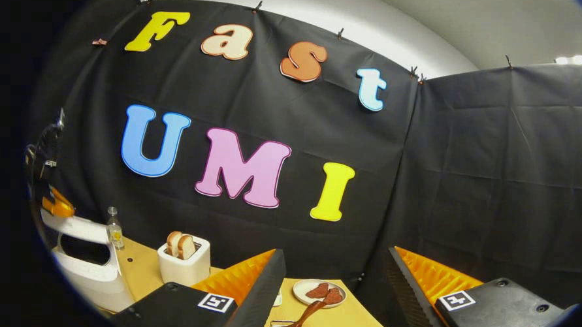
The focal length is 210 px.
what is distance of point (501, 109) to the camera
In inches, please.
22.1 inches

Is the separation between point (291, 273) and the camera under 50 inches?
yes

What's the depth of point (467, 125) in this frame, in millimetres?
734 millimetres

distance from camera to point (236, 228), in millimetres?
850 millimetres

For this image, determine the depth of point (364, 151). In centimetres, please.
100.3 centimetres

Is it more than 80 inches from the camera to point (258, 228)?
no

